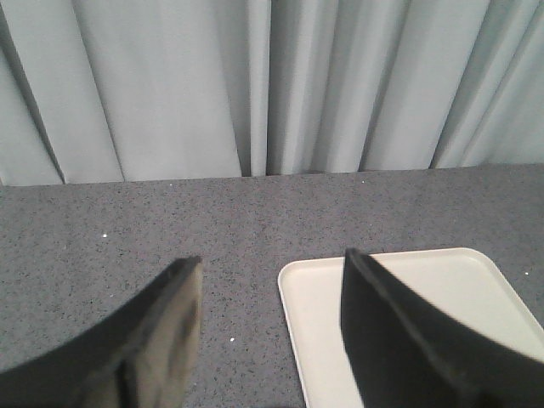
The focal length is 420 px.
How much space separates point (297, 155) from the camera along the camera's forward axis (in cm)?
72.5

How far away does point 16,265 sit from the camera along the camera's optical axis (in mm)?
535

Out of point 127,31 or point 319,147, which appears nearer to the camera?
point 127,31

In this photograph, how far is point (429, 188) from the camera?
72.6 cm

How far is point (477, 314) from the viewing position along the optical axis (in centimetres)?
52.3

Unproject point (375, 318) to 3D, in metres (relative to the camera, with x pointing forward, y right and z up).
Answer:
(0.095, 0.023, -0.030)

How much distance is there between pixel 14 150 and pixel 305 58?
44.3cm

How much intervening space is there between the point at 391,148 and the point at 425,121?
7.7cm

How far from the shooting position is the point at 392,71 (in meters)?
0.681

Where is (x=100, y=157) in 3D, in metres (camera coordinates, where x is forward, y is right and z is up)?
(0.643, -0.264, 0.042)

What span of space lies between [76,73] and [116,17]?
8.9 cm

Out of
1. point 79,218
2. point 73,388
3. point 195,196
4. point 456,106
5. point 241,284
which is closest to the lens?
point 73,388

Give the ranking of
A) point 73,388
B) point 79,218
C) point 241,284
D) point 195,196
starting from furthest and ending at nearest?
point 195,196
point 79,218
point 241,284
point 73,388

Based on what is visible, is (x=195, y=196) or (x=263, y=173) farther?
(x=263, y=173)

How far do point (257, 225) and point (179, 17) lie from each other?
304mm

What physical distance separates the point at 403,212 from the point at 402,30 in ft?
0.928

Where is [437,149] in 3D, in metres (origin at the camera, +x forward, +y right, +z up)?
(0.776, 0.305, 0.067)

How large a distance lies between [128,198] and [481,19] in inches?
22.91

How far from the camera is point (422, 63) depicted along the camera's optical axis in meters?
0.656

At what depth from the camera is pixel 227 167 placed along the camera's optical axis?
70.4cm

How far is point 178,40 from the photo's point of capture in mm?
551

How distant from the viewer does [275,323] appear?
19.55 inches

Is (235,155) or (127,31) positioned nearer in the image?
(127,31)
